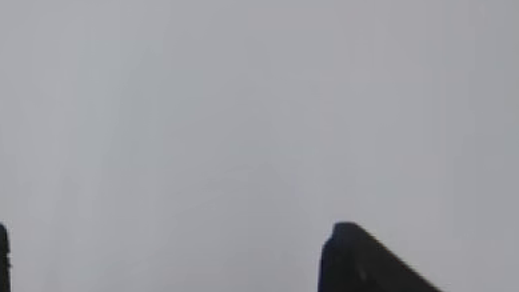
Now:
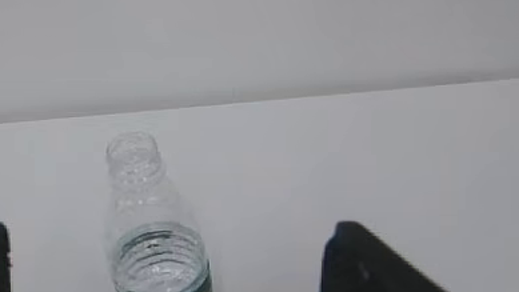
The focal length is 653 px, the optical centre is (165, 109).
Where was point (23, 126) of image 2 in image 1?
out of view
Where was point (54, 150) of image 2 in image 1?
out of view
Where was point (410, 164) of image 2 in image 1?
out of view
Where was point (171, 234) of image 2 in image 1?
out of view
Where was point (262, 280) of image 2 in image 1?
out of view
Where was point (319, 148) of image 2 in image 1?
out of view
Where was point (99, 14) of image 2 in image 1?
out of view
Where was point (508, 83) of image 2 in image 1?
out of view
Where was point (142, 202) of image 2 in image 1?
out of view
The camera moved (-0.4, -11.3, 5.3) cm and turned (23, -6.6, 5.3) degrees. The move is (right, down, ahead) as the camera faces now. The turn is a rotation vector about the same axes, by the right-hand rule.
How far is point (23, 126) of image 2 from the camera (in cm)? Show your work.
Same point in image 1: out of view, so can't triangulate
Depth: about 67.7 cm
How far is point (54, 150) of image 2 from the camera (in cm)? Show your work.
Same point in image 1: out of view, so can't triangulate
Depth: about 63.9 cm
